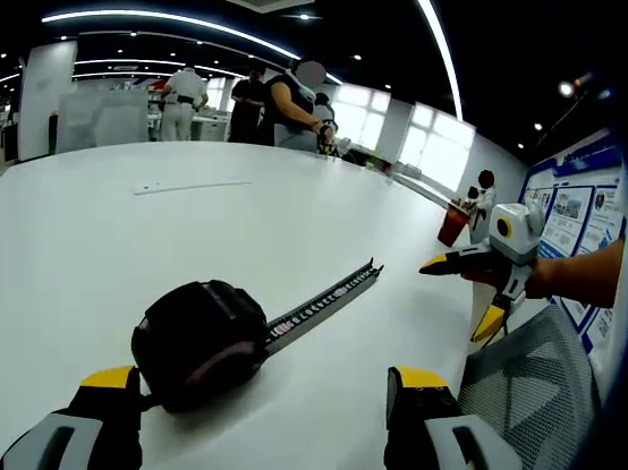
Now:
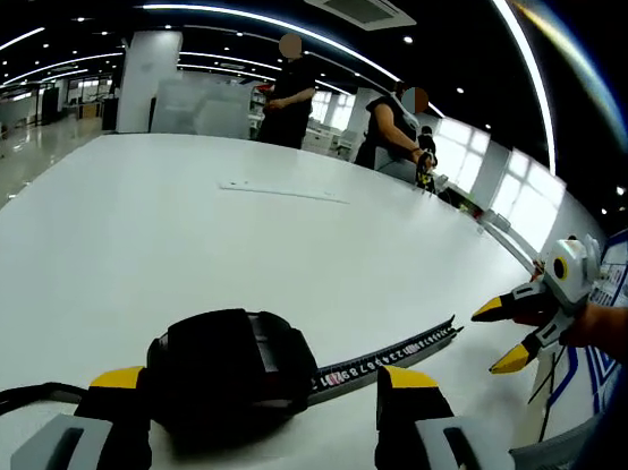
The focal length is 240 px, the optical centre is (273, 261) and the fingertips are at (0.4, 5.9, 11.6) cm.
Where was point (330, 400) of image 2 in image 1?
[283, 349]
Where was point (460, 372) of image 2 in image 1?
[392, 306]
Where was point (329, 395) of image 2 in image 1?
[281, 345]
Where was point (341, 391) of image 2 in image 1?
[290, 339]
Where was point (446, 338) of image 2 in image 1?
[369, 277]
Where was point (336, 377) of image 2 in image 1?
[282, 328]
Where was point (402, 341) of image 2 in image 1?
[331, 287]
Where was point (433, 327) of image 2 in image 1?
[356, 271]
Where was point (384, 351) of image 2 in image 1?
[318, 298]
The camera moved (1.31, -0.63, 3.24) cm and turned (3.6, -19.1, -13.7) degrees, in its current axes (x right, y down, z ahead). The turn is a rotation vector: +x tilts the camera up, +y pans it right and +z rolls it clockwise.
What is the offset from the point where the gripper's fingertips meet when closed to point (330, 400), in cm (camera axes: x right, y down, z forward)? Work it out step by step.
In image 1: (283, 349)
Lens distortion: too large to triangulate
Estimated depth ≈ 16.2 cm
Right of the camera ≈ 4.5 cm
Down from the camera ≈ 11.0 cm
Offset = (right, down, depth) − fingertips = (4.5, 11.0, 16.2) − (0.4, 5.9, 11.6) = (4.1, 5.1, 4.6) cm
Between the fingers? no
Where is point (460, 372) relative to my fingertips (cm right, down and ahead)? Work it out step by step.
In image 1: (392, 306)
Lens distortion: too large to triangulate
Estimated depth ≈ 20.1 cm
Right of the camera ≈ 22.9 cm
Down from the camera ≈ 13.5 cm
Offset = (right, down, depth) − fingertips = (22.9, 13.5, 20.1) − (0.4, 5.9, 11.6) = (22.5, 7.6, 8.5) cm
Between the fingers? no
